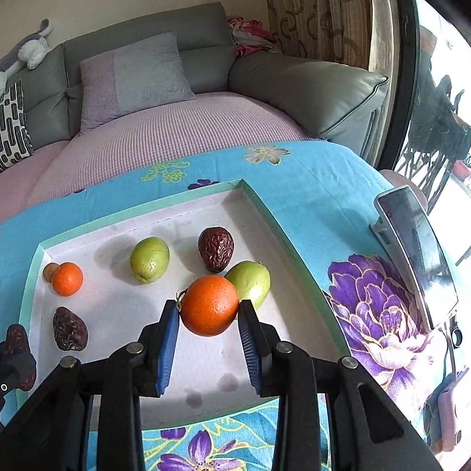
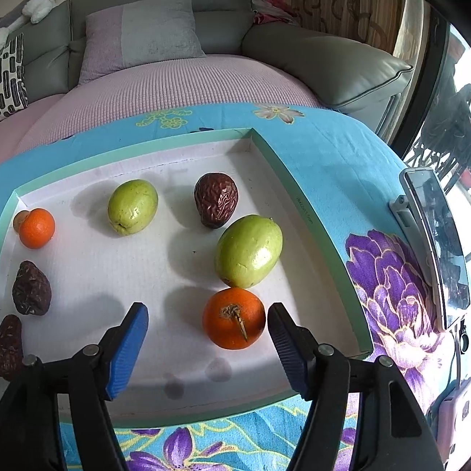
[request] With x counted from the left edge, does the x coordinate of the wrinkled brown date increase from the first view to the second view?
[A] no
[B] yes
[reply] [B]
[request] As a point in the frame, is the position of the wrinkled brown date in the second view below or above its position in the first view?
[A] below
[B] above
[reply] [B]
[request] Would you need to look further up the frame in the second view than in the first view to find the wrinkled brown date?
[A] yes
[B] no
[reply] [A]
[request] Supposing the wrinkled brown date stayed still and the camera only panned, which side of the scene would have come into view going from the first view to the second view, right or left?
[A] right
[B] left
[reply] [B]
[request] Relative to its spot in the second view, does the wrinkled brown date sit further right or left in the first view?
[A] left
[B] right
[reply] [A]
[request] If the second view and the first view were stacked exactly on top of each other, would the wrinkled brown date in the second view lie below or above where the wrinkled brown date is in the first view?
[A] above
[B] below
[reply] [A]
